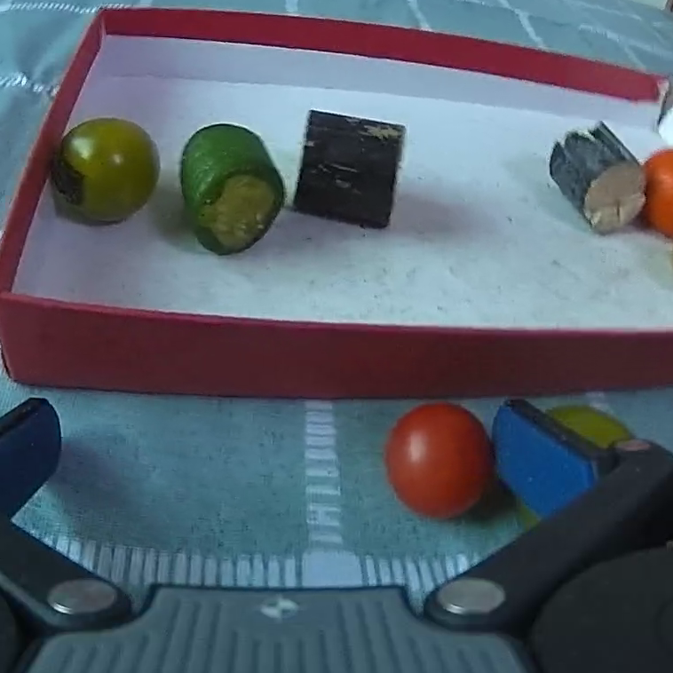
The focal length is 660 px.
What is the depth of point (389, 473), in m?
0.151
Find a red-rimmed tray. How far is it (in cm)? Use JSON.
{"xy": [486, 290], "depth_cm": 21.7}
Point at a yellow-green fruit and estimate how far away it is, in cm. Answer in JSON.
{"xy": [106, 158], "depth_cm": 20.1}
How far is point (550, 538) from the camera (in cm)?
7.0
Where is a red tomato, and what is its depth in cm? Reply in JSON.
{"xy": [437, 447], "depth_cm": 14.4}
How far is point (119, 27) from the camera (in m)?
0.287
